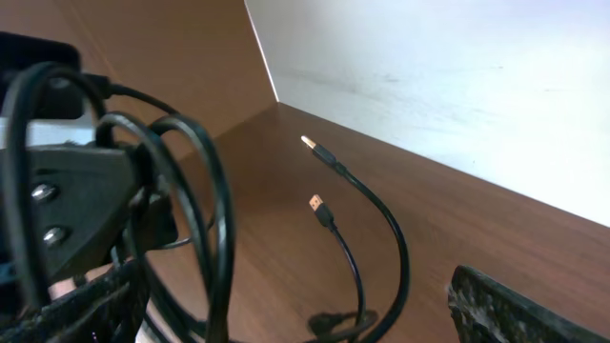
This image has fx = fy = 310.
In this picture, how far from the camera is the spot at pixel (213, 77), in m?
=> 0.943 m
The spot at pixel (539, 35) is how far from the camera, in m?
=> 0.404 m
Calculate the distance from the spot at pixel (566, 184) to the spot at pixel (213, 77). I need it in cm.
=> 88.0 cm
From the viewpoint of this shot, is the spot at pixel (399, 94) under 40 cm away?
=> no
